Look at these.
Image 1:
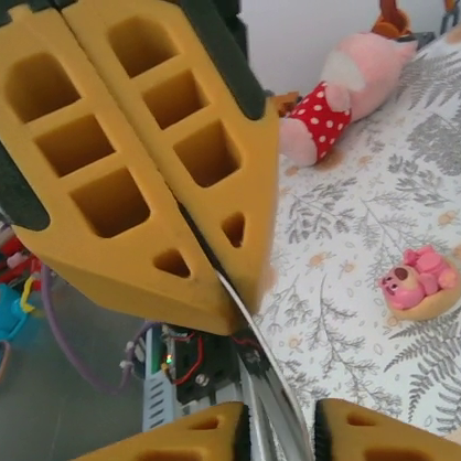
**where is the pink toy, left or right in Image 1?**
Right

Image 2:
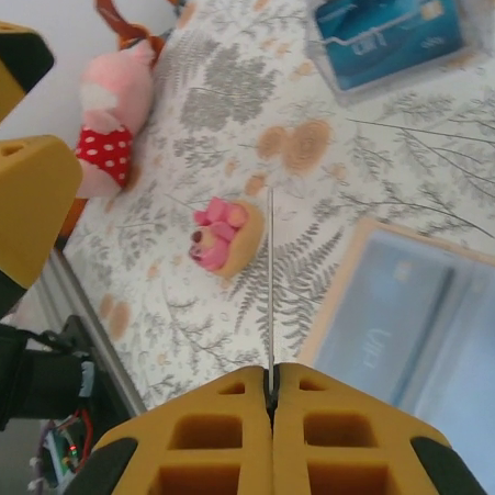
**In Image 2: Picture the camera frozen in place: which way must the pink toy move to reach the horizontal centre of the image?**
Right

